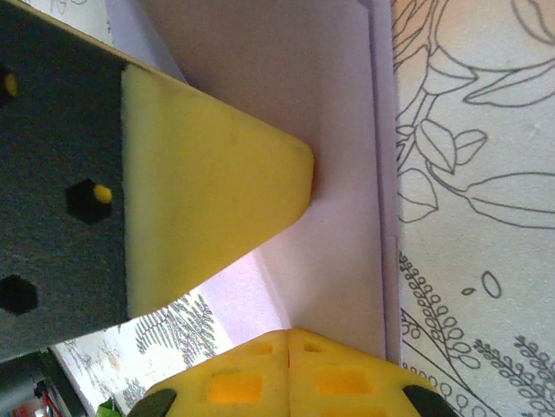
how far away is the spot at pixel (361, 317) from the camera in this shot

The spot at pixel (361, 317) sits 0.077 metres from the camera.

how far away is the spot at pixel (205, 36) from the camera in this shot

The spot at pixel (205, 36) sits 0.088 metres from the camera.

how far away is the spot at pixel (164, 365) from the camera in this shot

The spot at pixel (164, 365) sits 0.159 metres from the camera.

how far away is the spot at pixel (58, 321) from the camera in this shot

The spot at pixel (58, 321) sits 0.051 metres from the camera.

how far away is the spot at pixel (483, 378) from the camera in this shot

The spot at pixel (483, 378) sits 0.062 metres from the camera.

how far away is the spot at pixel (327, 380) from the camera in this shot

The spot at pixel (327, 380) sits 0.071 metres from the camera.

